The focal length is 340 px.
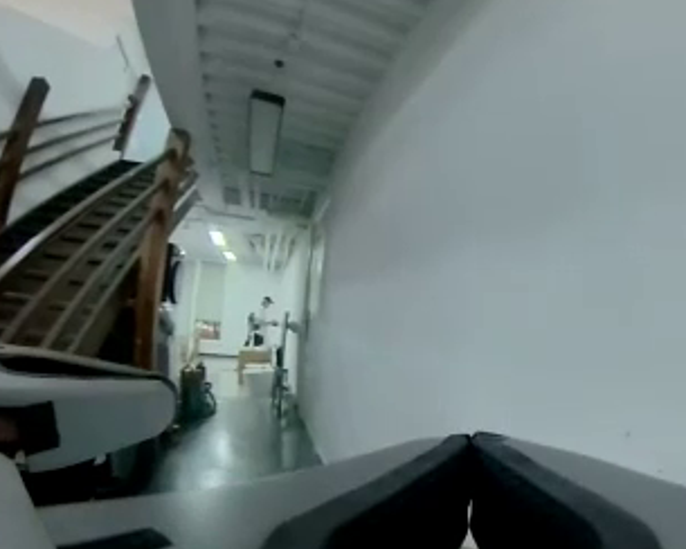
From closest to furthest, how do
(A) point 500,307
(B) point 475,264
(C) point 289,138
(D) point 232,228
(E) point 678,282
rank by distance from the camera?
1. (E) point 678,282
2. (A) point 500,307
3. (B) point 475,264
4. (C) point 289,138
5. (D) point 232,228

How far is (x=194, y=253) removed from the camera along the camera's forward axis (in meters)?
4.847

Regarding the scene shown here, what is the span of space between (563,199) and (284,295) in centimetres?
421.2

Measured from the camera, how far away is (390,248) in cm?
137.8

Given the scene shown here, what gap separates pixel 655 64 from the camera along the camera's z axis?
304 millimetres

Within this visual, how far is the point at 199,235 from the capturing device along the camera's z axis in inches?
188.83

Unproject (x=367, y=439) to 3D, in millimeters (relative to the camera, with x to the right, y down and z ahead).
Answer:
(72, 706, 1408)

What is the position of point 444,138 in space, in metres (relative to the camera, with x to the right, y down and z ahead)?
(0.308, -0.449, 1.019)

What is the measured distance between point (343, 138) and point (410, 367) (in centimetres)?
248.1

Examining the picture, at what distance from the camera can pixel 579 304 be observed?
1.447 ft

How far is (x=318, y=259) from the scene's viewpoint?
3.243 metres

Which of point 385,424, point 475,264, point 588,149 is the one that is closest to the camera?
point 588,149

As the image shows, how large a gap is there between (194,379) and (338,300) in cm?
218.7

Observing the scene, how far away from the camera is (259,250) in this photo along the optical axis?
190.28 inches

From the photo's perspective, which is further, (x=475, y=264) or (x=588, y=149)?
(x=475, y=264)

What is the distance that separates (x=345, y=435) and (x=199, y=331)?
3427 mm

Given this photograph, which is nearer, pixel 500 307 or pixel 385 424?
pixel 500 307

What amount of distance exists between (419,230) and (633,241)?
2.576 ft

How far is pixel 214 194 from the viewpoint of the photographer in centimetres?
435.3

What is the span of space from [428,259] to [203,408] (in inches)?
133.16

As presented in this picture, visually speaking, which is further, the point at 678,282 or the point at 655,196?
the point at 655,196

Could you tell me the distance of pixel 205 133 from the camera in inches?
119.08

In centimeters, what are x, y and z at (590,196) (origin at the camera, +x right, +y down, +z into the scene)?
(39.0, -12.9, 43.3)
